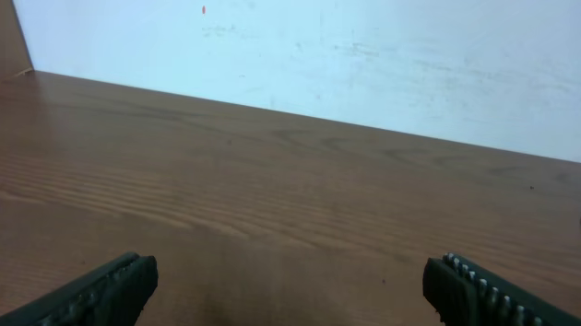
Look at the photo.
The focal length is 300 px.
Looking through the camera, the spot at (163, 108) is about fifty-five centimetres away.
The spot at (163, 108) and the spot at (378, 45) sit about forty-one centimetres from each other.
Between the spot at (447, 304) and the spot at (408, 312), the one more in the foreground is the spot at (447, 304).
The distance between the lens and the spot at (383, 293) is twenty-eight centimetres.
The actual distance between the spot at (408, 312) and the spot at (17, 137) is close to fifty-three centimetres.
The distance separating the spot at (383, 293) and the spot at (60, 227) is roughly thirty-two centimetres.
The spot at (378, 45) appears at a camera distance of fifty-four centimetres.
From the viewpoint of this photo, the spot at (60, 227) is twenty-nine centimetres away.
